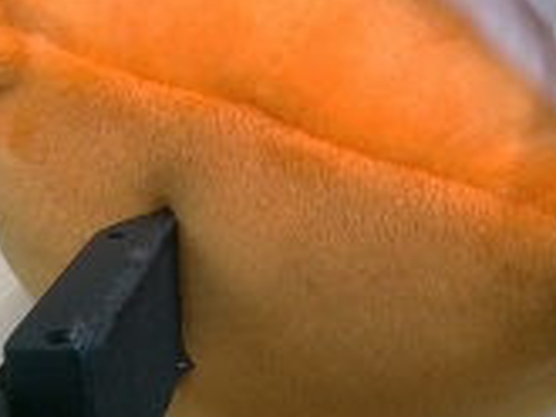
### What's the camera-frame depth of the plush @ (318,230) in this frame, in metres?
0.094m

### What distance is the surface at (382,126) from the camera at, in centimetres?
9.9cm

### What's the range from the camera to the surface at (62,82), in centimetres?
9.7cm

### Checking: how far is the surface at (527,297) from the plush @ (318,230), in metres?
0.027m

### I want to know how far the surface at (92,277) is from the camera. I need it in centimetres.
7.9cm

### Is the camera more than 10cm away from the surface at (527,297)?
no

